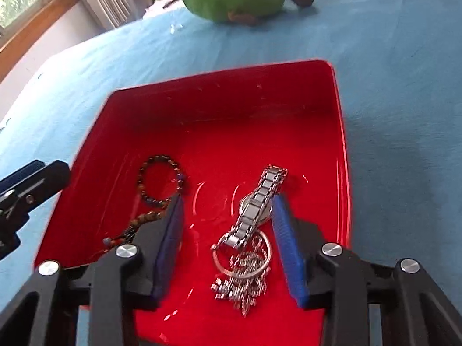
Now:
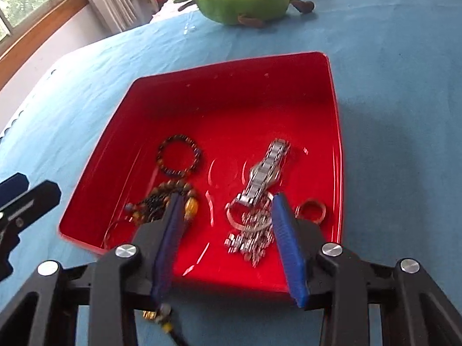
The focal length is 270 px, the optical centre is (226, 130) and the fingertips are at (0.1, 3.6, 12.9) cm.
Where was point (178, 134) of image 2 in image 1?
[160, 155]
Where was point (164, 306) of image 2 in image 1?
out of view
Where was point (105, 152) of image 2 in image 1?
[82, 172]
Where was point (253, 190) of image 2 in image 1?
[244, 228]
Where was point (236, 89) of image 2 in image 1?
[224, 101]
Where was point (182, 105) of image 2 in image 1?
[165, 119]
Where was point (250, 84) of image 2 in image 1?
[240, 96]
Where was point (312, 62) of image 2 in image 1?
[313, 71]
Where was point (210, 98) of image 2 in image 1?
[196, 111]
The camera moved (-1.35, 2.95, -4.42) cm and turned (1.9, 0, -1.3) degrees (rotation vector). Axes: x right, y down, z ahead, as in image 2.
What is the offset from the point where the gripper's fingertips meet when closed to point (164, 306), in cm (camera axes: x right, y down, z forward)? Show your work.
Same point in image 1: out of view, so can't triangulate
Depth ≈ 20.1 cm
Right of the camera ≈ -5.6 cm
Down from the camera ≈ 15.9 cm
Offset = (right, down, depth) - fingertips = (-5.6, 15.9, 20.1) - (0.1, 3.6, 12.9) = (-5.7, 12.3, 7.2) cm
Between the fingers? no
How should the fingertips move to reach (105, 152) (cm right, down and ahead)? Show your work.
Same point in image 1: (82, 172)
Lens distortion: too large to triangulate
Depth ≈ 29.2 cm
Right of the camera ≈ -14.2 cm
Down from the camera ≈ 2.5 cm
Offset = (right, down, depth) - fingertips = (-14.2, 2.5, 29.2) - (0.1, 3.6, 12.9) = (-14.3, -1.1, 16.3) cm
Between the fingers? no
